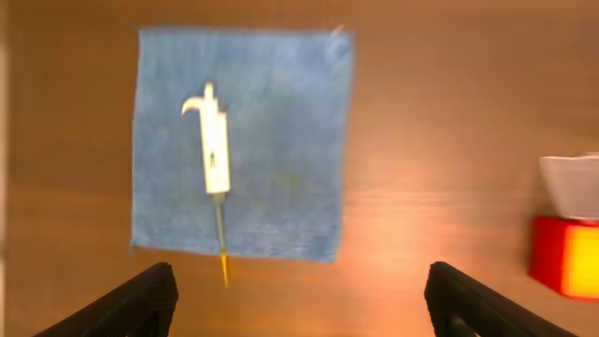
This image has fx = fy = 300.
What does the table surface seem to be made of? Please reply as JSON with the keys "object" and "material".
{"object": "table surface", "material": "wood"}

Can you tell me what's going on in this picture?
A blurry view from above shows a white pipette-like tool with a yellow tip lying on a blue cloth on a brown surface, with a red box at the right edge and two dark gripper fingers at the bottom.

Forward distance along the tool axis, fingertips to the red tip box at pixel (566,255), in millimetres? A rough figure will do. Leave out the unit.
209

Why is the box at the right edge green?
The box at the right edge is actually red, not green.

